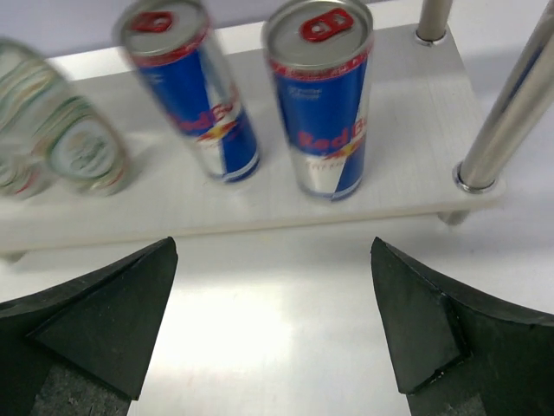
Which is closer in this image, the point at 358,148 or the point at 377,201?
the point at 358,148

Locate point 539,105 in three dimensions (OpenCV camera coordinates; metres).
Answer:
(0.129, -0.051, 0.170)

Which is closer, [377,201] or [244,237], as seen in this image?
[377,201]

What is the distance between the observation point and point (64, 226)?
29.8 centimetres

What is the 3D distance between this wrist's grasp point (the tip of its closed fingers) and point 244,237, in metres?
0.189

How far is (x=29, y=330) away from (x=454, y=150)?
279 mm

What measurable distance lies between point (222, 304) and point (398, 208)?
0.575 ft

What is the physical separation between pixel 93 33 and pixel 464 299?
1.925 ft

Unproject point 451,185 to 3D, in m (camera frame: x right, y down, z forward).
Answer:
(0.125, -0.016, 0.253)

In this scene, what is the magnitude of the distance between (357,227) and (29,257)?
353 mm

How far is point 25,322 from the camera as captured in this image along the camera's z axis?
0.216 feet

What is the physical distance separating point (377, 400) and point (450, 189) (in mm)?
169

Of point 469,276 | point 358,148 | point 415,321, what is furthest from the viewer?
point 469,276

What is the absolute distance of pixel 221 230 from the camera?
11.04 inches

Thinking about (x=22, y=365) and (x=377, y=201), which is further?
(x=377, y=201)

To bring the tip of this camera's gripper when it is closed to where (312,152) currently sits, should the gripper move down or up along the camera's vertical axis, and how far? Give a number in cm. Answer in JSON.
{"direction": "up", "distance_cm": 5.0}

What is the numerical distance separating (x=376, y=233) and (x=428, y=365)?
23.3cm

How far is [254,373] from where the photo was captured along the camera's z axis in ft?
0.919

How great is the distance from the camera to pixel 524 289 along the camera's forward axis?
10.72 inches

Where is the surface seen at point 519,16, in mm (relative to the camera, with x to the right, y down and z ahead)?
(279, -224, 398)

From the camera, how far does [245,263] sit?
323 mm

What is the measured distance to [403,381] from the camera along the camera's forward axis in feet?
0.347

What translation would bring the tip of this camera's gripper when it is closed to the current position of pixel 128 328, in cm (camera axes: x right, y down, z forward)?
(-4.4, 2.0, -4.2)

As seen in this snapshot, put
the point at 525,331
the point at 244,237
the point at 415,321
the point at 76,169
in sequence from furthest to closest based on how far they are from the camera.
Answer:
the point at 244,237
the point at 76,169
the point at 415,321
the point at 525,331

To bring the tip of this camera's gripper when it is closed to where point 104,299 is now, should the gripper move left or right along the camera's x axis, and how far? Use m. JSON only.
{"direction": "left", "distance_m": 0.044}

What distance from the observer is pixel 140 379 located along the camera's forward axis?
11.5 cm

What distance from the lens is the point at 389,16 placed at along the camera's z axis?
0.433m
